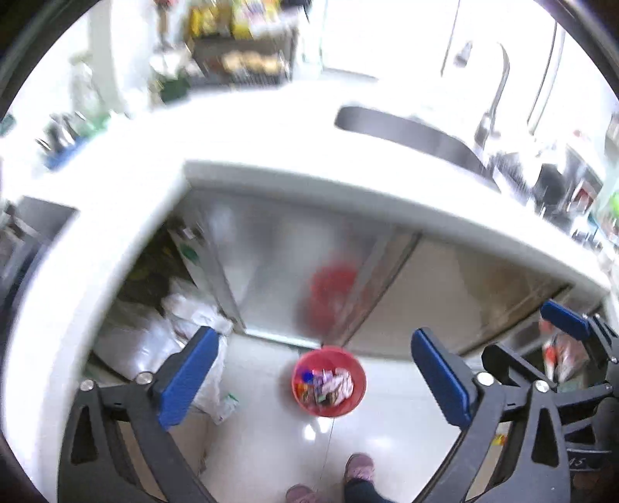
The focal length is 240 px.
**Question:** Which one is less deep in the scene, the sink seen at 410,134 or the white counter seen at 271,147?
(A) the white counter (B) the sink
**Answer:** A

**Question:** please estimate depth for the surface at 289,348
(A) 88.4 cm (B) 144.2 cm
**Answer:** A

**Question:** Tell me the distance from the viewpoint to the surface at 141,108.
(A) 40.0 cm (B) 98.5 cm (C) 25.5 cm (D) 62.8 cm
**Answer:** A

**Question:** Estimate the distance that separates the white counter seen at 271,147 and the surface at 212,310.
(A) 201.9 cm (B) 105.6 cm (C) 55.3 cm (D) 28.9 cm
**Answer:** C

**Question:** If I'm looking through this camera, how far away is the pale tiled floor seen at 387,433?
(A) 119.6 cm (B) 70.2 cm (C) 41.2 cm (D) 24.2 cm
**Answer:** B

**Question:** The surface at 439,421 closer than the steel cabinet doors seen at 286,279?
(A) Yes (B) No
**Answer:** B

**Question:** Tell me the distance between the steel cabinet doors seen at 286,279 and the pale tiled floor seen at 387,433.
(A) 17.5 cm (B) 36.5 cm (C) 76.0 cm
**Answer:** C

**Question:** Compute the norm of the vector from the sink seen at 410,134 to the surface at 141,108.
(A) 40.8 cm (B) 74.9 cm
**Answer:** B

